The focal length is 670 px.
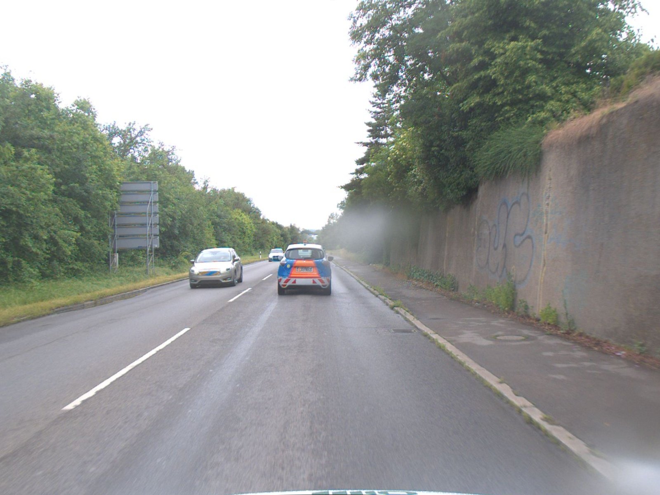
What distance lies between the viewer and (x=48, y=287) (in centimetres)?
2246

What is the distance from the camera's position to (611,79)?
1510 centimetres

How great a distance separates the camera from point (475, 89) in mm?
15612

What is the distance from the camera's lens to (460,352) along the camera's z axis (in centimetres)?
933

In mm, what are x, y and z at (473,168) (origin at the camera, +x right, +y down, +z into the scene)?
(3840, -2027, 17846)

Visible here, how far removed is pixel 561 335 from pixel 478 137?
22.7ft

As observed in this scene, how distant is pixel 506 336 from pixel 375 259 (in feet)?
127

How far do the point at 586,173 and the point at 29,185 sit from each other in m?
19.8

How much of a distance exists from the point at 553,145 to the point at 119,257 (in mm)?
29916

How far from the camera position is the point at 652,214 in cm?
851

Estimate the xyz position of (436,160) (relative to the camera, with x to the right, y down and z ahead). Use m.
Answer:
(3.11, -2.44, 19.49)

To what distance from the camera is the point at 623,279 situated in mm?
9177

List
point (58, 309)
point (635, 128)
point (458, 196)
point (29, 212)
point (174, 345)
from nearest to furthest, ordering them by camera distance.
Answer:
point (635, 128) → point (174, 345) → point (58, 309) → point (458, 196) → point (29, 212)

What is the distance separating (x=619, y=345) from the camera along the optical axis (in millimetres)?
9104

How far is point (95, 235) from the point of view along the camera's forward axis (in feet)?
107

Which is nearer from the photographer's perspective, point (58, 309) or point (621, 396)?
point (621, 396)

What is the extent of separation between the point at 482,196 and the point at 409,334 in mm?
6754

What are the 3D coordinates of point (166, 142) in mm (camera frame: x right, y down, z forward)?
(-13092, -7959, 53166)

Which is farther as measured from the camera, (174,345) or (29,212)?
(29,212)

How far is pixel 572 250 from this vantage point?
1109 centimetres

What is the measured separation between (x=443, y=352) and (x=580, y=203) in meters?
3.47

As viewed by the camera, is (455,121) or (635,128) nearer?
(635,128)

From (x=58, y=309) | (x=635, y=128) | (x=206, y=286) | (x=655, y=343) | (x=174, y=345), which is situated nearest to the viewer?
(x=655, y=343)
